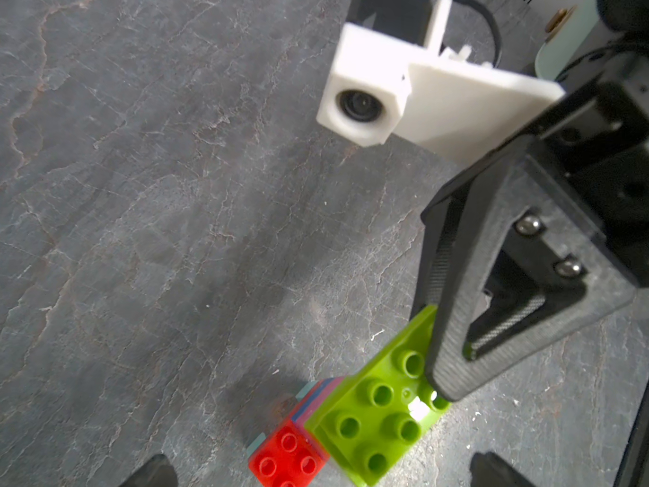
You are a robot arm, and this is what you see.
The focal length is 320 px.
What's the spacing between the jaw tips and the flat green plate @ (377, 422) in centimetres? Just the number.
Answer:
3.1
